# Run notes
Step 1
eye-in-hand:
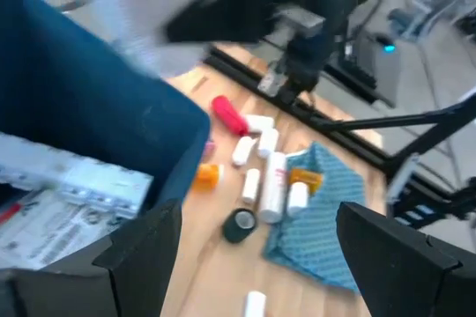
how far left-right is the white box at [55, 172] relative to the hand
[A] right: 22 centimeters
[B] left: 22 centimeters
B
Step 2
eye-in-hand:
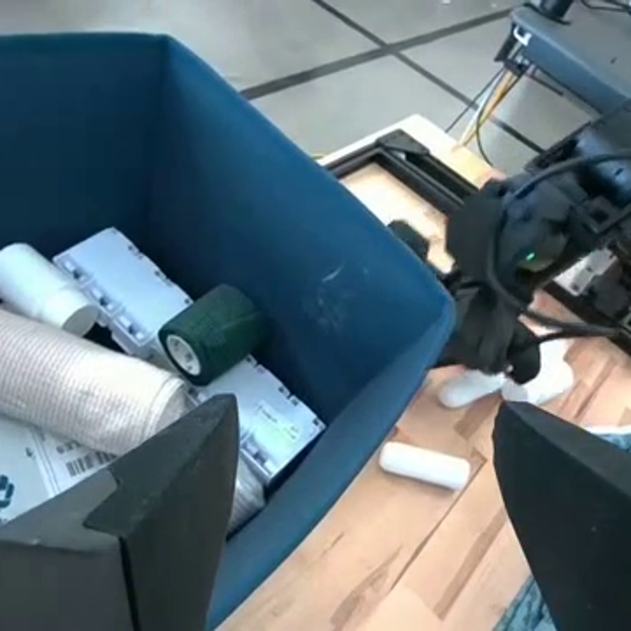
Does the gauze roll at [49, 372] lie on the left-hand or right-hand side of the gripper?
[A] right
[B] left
B
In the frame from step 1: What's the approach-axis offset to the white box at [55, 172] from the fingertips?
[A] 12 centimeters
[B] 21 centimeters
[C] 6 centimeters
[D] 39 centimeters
B
